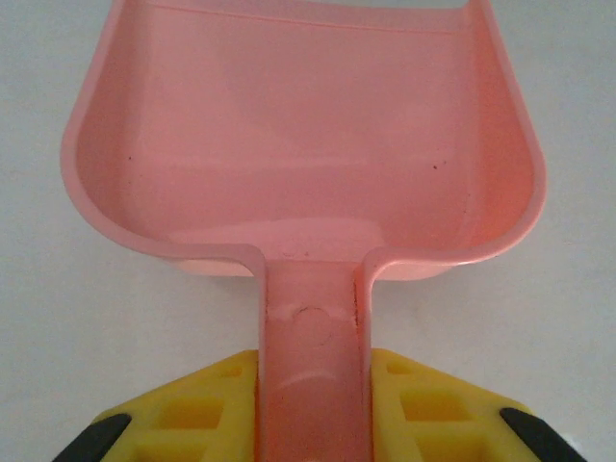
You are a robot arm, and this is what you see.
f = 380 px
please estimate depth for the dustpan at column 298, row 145 ~5.5 in
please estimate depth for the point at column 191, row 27 ~5.8 in
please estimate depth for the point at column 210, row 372 ~3.2 in
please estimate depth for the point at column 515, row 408 ~2.6 in
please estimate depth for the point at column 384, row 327 ~6.6 in
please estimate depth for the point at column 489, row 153 ~5.2 in
